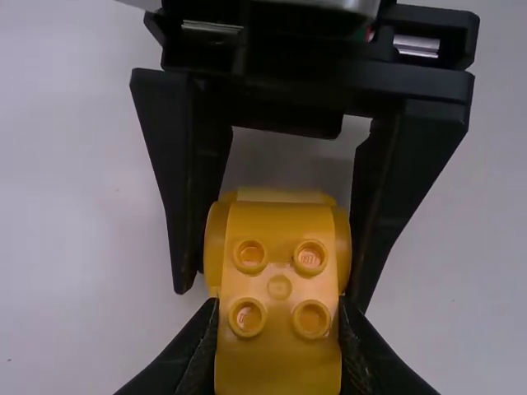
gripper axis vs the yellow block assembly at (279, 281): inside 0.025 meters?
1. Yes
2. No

1

